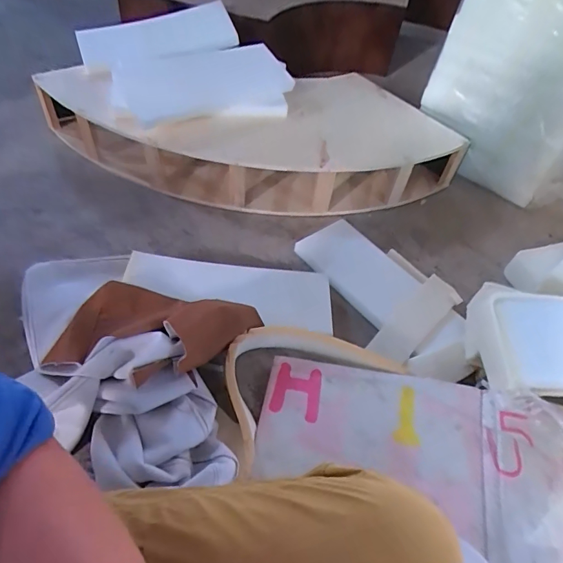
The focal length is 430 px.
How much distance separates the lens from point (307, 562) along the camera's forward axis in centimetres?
29.3

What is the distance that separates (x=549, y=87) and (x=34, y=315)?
1.238 m

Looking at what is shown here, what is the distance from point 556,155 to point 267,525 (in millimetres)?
1188

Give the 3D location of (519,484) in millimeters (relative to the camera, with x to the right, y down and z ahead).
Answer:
(369, 315, 660)

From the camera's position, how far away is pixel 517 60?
3.295 ft

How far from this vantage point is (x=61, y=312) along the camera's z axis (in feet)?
2.610

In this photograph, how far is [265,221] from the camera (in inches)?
43.78

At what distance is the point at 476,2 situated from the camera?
95.4 centimetres

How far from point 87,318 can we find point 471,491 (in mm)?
702

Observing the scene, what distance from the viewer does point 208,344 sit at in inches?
28.67

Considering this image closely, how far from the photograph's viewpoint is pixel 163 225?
1.022 metres

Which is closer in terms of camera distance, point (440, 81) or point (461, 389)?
point (461, 389)

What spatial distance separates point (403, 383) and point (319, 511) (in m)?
0.483

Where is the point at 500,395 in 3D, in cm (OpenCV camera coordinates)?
(36.7, 19.1, 71.1)

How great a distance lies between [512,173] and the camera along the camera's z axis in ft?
3.862

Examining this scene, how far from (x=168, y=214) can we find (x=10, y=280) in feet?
1.194

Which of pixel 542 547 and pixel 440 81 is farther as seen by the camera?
pixel 440 81

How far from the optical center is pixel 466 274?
106.7cm

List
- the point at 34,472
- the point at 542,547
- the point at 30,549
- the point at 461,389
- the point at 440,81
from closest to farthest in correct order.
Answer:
the point at 30,549 → the point at 34,472 → the point at 542,547 → the point at 461,389 → the point at 440,81

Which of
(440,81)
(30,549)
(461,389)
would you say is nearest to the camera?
(30,549)

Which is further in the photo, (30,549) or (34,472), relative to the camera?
(34,472)

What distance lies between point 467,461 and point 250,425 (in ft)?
1.175

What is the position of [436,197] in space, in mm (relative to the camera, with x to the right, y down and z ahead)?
(449, -242, 1231)
